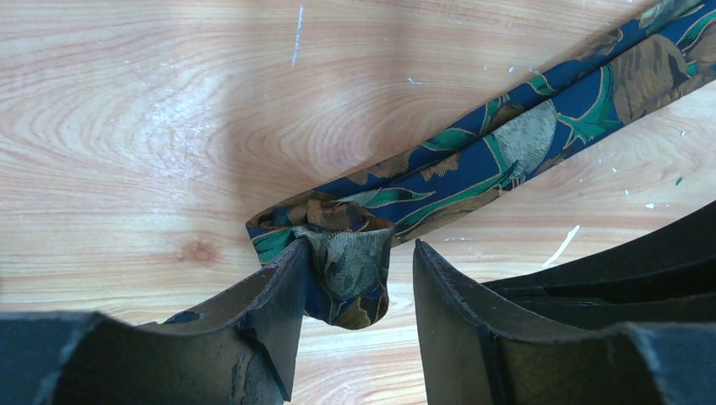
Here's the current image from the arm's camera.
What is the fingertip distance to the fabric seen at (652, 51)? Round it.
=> 19 centimeters
